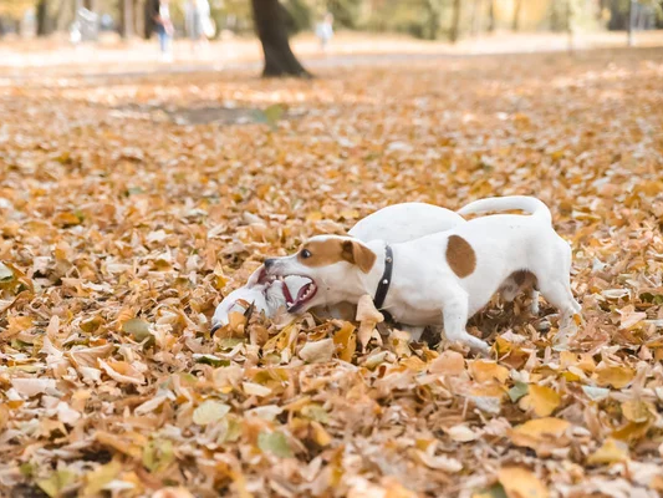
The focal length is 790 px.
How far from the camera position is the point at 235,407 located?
3.02 m

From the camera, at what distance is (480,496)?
2459 millimetres

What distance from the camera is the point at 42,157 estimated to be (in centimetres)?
863

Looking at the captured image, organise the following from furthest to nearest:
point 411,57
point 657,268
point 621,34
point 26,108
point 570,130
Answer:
point 621,34
point 411,57
point 26,108
point 570,130
point 657,268

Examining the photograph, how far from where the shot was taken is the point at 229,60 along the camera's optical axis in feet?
76.6

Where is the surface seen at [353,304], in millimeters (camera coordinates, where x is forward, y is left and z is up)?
(3716, -105, -261)

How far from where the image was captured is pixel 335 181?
736 centimetres

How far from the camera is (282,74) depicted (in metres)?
16.9

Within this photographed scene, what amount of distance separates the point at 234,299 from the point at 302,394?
0.82m

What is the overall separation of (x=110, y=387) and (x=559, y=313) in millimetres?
2128

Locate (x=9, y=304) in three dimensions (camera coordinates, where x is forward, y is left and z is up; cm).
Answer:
(434, 178, -31)

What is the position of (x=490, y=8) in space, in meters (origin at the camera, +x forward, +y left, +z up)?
(50.53, -10.18, 15.39)

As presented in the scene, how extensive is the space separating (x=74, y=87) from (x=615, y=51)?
15.0m

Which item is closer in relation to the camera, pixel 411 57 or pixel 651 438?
pixel 651 438

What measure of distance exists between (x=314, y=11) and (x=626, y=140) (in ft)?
123

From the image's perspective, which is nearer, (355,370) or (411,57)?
(355,370)

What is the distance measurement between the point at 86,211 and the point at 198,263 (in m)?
1.74

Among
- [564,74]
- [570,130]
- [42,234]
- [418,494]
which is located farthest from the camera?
[564,74]

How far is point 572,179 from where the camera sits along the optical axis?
6.99 meters

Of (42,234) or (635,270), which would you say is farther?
(42,234)

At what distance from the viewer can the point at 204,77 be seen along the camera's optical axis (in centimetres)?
1808

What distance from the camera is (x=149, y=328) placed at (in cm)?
388

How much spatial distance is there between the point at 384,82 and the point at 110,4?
41.7 meters
